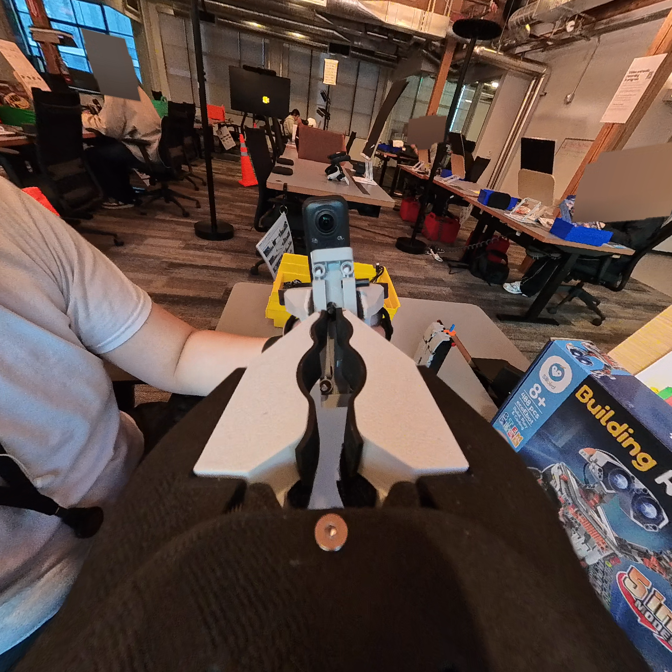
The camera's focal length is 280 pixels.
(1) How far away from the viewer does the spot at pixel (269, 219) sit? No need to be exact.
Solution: 2.1 metres.
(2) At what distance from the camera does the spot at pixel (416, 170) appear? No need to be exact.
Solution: 4.2 metres.
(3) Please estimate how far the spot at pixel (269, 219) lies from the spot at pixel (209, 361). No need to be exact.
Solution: 2.0 metres.
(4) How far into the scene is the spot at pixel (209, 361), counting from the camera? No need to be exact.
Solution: 0.4 metres.
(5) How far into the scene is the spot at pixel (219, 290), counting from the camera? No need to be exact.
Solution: 2.1 metres.
